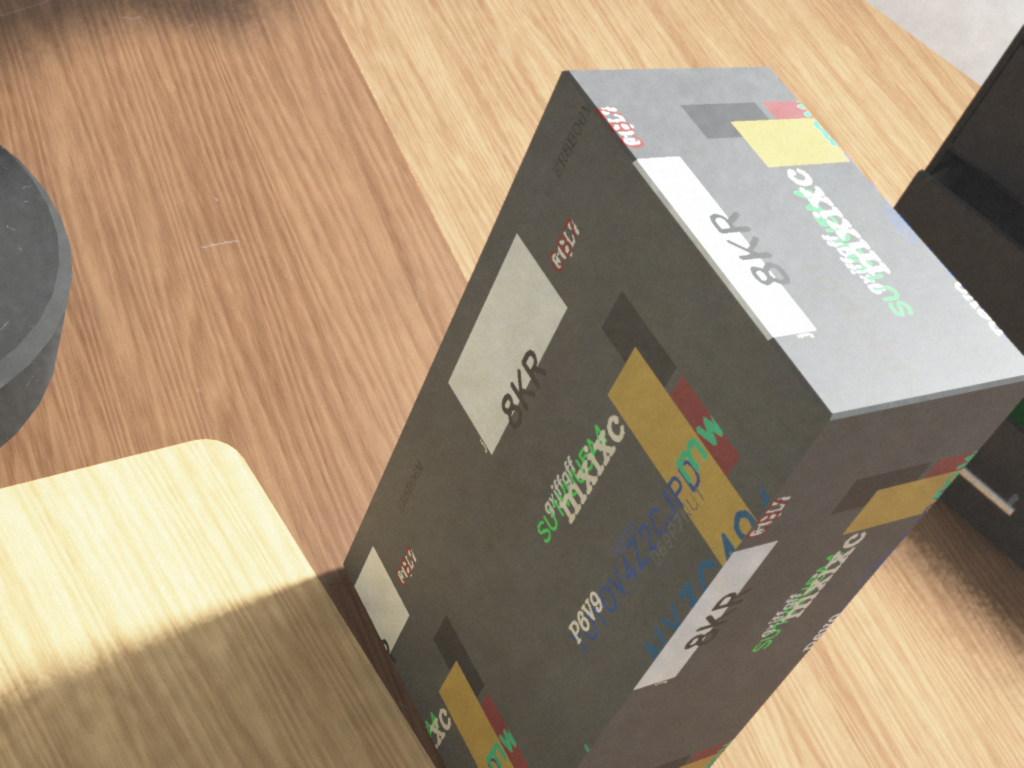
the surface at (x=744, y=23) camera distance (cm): 264.2
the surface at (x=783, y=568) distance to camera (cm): 29.5
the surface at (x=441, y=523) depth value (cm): 36.3
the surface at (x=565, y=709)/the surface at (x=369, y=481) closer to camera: surface at (x=565, y=709)
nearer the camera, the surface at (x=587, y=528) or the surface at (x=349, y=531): surface at (x=587, y=528)
